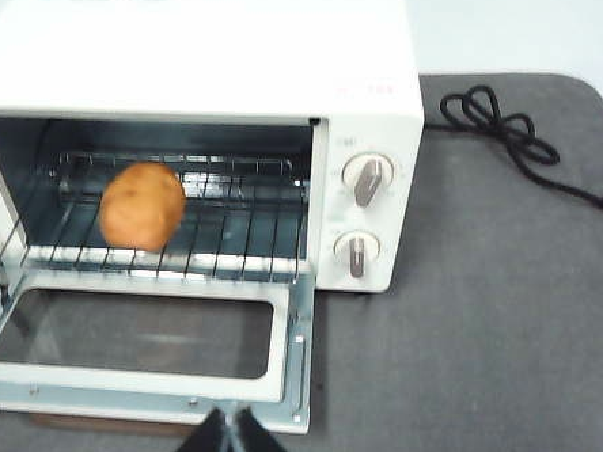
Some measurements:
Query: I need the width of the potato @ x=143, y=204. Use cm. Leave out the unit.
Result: 6.7
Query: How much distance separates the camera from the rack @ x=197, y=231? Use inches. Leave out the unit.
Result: 23.6
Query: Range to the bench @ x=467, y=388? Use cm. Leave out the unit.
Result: 50.1
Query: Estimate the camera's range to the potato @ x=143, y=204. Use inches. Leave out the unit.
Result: 19.0
